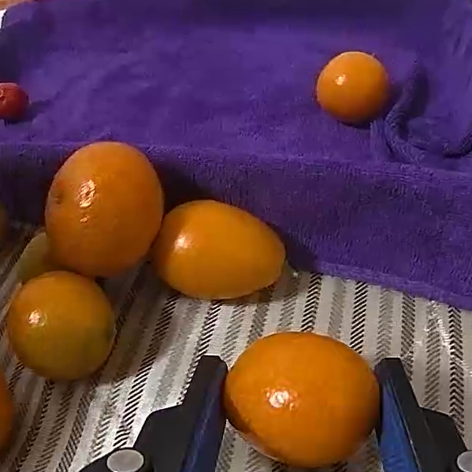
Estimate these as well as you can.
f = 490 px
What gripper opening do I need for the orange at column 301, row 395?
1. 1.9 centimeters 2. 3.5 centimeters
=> 2.
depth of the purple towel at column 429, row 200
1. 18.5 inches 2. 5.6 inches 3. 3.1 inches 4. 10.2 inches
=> 2.
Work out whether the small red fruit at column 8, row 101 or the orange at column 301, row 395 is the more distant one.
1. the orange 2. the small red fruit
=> 2.
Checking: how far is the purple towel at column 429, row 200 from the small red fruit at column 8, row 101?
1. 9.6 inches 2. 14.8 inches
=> 1.
